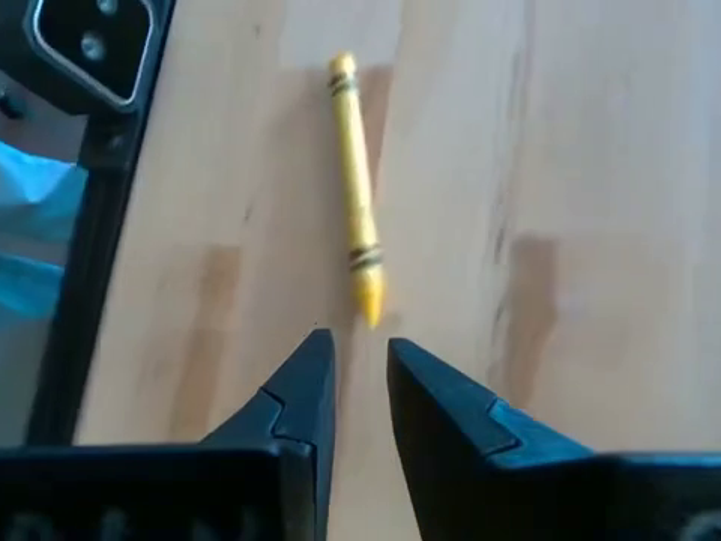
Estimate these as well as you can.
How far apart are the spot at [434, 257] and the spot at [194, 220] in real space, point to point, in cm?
About 8.7 cm apart.
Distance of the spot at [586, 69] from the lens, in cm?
I'd say 15.6 cm.
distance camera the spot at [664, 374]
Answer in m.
Somewhere near 0.136 m.
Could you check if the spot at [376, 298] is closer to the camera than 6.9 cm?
No
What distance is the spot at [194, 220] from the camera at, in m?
Somewhere near 0.173 m.
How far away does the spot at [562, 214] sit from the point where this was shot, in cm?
14.9 cm from the camera.
